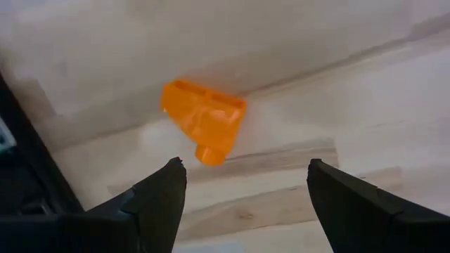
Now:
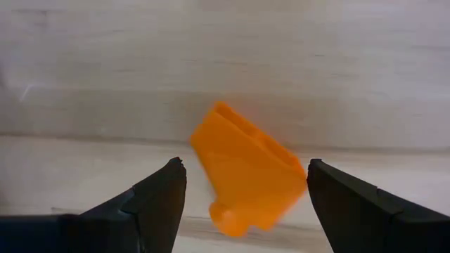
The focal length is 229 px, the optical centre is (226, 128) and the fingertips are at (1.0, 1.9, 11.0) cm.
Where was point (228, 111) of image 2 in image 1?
[183, 84]
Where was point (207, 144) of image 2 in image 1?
[176, 111]
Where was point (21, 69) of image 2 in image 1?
[62, 101]
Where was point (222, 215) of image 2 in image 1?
[204, 153]
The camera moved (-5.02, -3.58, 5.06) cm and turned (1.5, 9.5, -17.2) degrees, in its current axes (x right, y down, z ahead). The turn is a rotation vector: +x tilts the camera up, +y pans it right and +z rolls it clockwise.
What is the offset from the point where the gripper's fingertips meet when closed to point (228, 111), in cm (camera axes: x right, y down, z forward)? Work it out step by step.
In image 1: (183, 84)
Lens distortion: small
With the camera's turn undone = (183, 84) rotated by (-1.5, -9.5, 17.2) degrees = (158, 72)
Shift in x = 158 − 228 = -70 px
Pixels from centre = 158 − 226 = -68 px
Depth = (focal length × move right − pixels from centre × move ahead) / shift = (229 × (-5.02) − (-68) × 5.06) / (-70) = (-1149.58 − (-344.08)) / (-70) = -805.5 / (-70) = 11.5 cm
Right of the camera = (x − centre x) × depth / focal length = (228 − 226) × 11.5 / 229 = 0.1 cm
Down from the camera = (y − centre y) × depth / focal length = (111 − 128) × 11.5 / 229 = -0.9 cm
From the fingertips = (right, down, depth) − fingertips = (0.1, -0.9, 11.5) − (1.0, 1.9, 11.0) = (-0.9, -2.8, 0.5) cm
Between the fingers? no
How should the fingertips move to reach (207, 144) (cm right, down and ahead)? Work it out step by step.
In image 1: (176, 111)
Lens distortion: small
With the camera's turn undone = (176, 111) rotated by (-1.5, -9.5, 17.2) degrees = (142, 96)
Shift in x = 142 − 207 = -65 px
Pixels from centre = 142 − 226 = -84 px
Depth = (focal length × move right − pixels from centre × move ahead) / shift = (229 × (-5.02) − (-84) × 5.06) / (-65) = (-1149.58 − (-425.04)) / (-65) = -724.54 / (-65) = 11.1 cm
Right of the camera = (x − centre x) × depth / focal length = (207 − 226) × 11.1 / 229 = -0.9 cm
Down from the camera = (y − centre y) × depth / focal length = (144 − 128) × 11.1 / 229 = 0.8 cm
From the fingertips = (right, down, depth) − fingertips = (-0.9, 0.8, 11.1) − (1.0, 1.9, 11.0) = (-1.9, -1.1, 0.1) cm
Between the fingers? maybe
